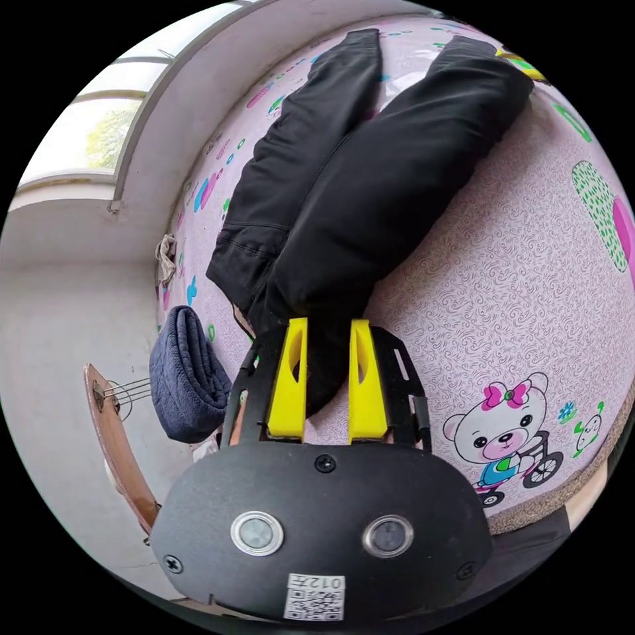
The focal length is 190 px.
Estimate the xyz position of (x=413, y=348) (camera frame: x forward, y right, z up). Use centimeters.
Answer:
(16.6, 9.0, -2.5)

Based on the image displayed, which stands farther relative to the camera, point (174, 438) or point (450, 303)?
point (174, 438)

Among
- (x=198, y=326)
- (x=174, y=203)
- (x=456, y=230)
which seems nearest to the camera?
(x=456, y=230)

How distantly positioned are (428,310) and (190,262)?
29.03 inches

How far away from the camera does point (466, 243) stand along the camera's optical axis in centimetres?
13.1

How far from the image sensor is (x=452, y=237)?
138 mm

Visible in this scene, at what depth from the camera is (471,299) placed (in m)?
0.133

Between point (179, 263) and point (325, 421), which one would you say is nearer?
point (325, 421)

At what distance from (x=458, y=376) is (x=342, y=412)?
14.0 cm

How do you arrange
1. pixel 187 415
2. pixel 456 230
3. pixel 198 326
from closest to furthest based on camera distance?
pixel 456 230 → pixel 187 415 → pixel 198 326

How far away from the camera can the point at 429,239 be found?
152mm

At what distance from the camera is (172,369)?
296 mm

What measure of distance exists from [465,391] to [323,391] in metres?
0.151

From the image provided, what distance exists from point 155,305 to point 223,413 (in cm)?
141.5

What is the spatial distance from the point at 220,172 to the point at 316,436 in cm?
77.9

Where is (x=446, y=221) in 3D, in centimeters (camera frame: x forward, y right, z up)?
(14.0, 12.1, 9.8)

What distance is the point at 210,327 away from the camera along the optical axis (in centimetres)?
45.0

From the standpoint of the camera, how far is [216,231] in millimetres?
425

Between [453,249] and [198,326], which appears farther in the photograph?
[198,326]

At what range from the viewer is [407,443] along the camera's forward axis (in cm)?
5.6

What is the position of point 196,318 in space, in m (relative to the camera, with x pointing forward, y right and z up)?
(0.424, -0.323, 0.011)

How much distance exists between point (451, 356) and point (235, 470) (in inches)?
7.06

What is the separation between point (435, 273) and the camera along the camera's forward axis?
152 mm
